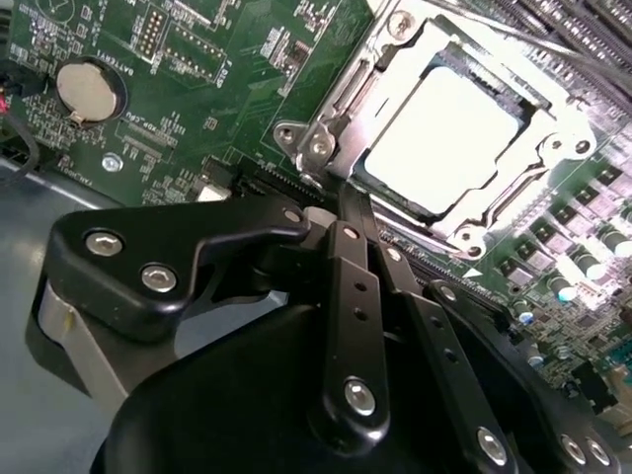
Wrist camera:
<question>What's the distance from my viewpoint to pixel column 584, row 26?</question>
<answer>0.12 meters.</answer>
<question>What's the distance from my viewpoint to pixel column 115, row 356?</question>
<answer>0.07 meters.</answer>
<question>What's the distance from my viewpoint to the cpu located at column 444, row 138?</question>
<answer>0.14 meters.</answer>
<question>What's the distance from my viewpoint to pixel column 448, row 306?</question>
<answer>0.11 meters.</answer>
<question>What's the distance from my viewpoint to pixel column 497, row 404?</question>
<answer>0.09 meters.</answer>
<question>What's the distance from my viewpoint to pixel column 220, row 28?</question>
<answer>0.13 meters.</answer>
